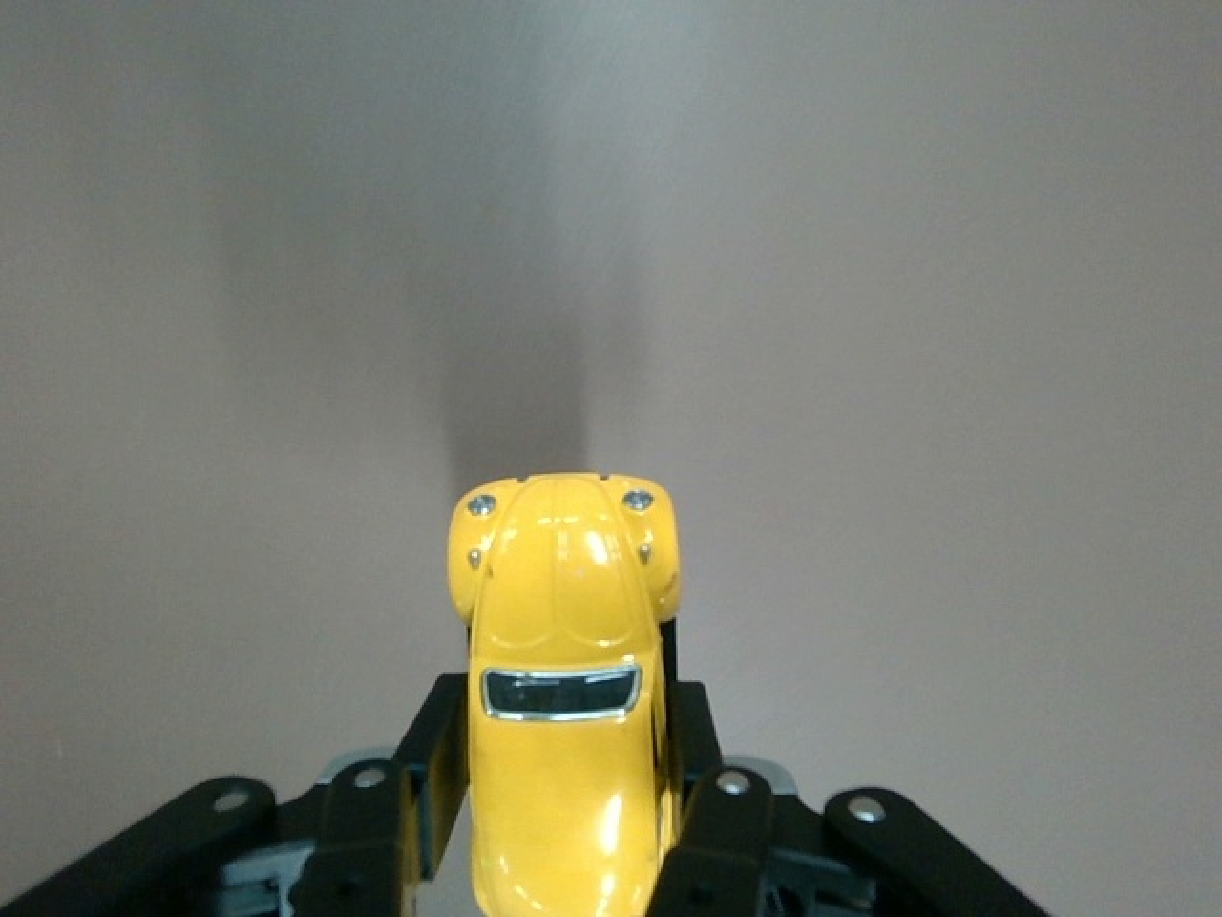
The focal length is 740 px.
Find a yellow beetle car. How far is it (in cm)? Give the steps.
Pixel: (562, 558)
Edge pixels: (468, 695), (663, 695)
Span in the image = 663 - 468 = 195 px
Real span: about 3.7 cm
Distance from the camera = focal length * real span / span in the image = 740 * 3.7 / 195 = 14.0 cm
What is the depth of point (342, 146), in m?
0.252
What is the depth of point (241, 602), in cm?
26.4
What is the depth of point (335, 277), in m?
0.256
